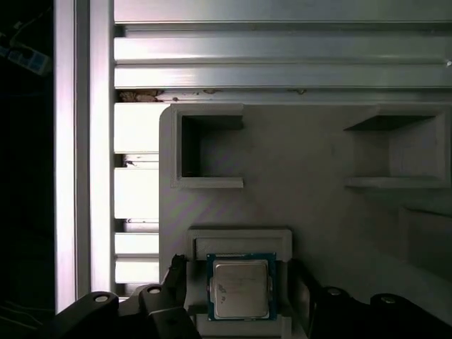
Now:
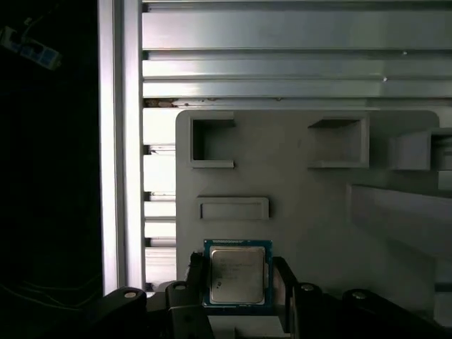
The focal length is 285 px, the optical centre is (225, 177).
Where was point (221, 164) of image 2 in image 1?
[225, 183]
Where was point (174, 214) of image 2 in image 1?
[156, 251]
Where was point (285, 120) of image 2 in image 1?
[312, 119]
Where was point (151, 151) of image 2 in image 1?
[126, 163]
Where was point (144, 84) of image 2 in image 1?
[117, 70]
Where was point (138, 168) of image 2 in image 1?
[107, 186]
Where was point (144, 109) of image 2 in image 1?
[116, 104]
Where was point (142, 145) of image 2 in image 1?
[113, 154]
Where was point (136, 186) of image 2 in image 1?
[104, 210]
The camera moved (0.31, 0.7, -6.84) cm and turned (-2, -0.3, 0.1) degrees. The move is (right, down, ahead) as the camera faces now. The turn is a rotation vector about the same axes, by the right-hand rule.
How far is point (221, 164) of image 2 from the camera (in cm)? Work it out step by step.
Same point in image 1: (225, 183)
Lens distortion: small
Without the rotation = (225, 183) rotated by (2, 0.3, -0.1) degrees = (226, 173)
Shift in y = 173 - 164 = 9 px, too small to triangulate
Depth ≈ 19.5 cm
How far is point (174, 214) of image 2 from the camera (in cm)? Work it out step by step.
Same point in image 1: (156, 251)
Lens distortion: small
Without the rotation = (156, 251) rotated by (2, 0.3, -0.1) degrees = (158, 241)
Shift in y = 241 - 214 = 27 px
Pixels from centre = 241 - 177 = 64 px
Depth = (focal length · move down - pixels from centre · move ahead) / shift = (285 · 0.7 - 64 · (-6.84)) / 27 = (199.5 - (-437.76)) / 27 = 637.26 / 27 = 23.6 cm
